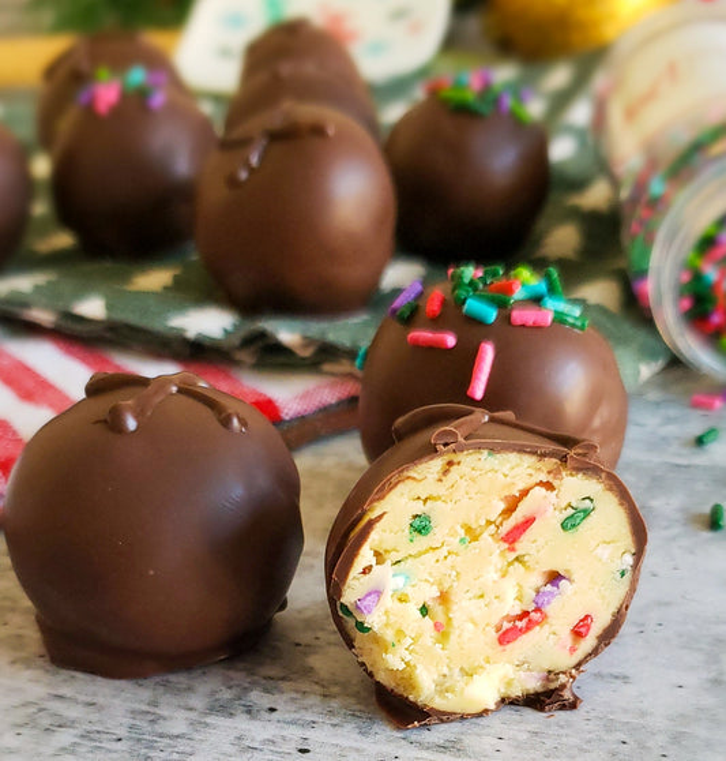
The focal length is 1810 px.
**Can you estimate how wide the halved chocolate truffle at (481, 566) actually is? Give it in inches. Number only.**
1.3

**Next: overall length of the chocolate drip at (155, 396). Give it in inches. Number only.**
0.7

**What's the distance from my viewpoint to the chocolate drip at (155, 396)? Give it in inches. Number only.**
7.5

